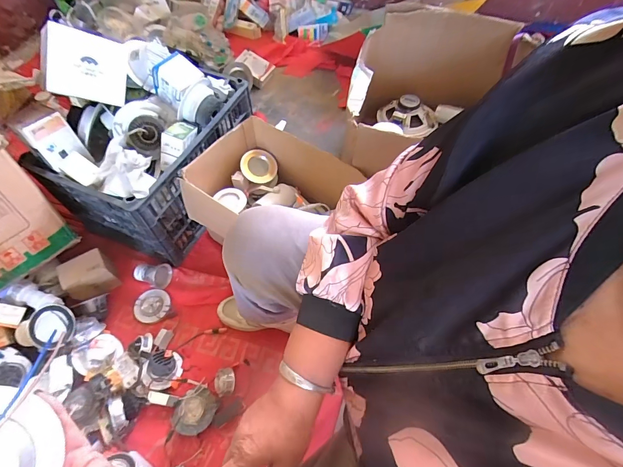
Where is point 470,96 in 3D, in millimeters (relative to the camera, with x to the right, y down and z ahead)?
(505, -436, 1084)

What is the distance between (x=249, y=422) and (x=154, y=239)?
618 millimetres

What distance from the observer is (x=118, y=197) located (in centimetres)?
74.4

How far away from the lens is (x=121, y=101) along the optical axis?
0.831 meters

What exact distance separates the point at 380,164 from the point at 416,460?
1.919 feet

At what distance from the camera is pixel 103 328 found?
824 mm

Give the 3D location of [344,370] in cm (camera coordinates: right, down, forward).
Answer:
(3.4, 14.4, 35.9)

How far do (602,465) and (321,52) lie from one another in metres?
1.557

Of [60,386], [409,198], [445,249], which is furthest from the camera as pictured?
[60,386]

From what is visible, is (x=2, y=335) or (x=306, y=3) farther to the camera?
(x=306, y=3)

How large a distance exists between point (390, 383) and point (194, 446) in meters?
0.641

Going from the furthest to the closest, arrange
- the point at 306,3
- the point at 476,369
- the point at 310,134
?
the point at 306,3
the point at 310,134
the point at 476,369

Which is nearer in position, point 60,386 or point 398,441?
point 398,441

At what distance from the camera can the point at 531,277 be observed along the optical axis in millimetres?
184

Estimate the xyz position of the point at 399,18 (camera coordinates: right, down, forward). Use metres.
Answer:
(0.240, -0.589, 0.937)

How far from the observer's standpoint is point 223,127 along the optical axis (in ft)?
3.168

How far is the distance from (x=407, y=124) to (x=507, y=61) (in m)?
0.300

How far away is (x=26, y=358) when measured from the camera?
2.538 feet

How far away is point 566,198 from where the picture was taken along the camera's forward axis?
0.581 ft

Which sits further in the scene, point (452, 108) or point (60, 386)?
point (452, 108)

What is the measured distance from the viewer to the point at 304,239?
0.456m

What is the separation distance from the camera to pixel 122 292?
2.995 ft

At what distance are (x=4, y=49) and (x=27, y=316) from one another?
1525 millimetres
